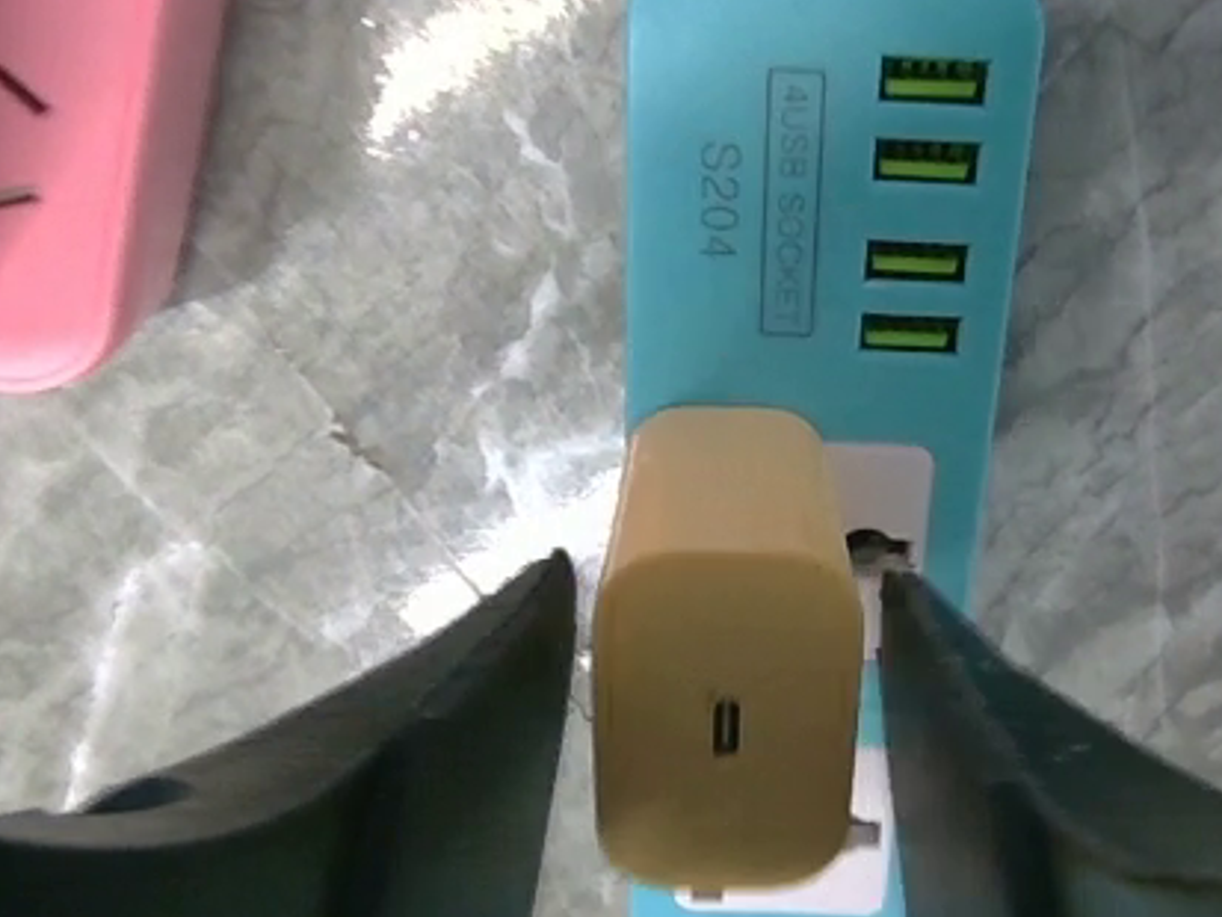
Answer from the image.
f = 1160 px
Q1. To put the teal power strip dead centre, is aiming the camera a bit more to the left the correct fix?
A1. No

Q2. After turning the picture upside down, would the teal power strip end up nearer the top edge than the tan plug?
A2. No

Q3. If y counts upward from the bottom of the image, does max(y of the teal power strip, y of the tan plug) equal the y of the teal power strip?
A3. Yes

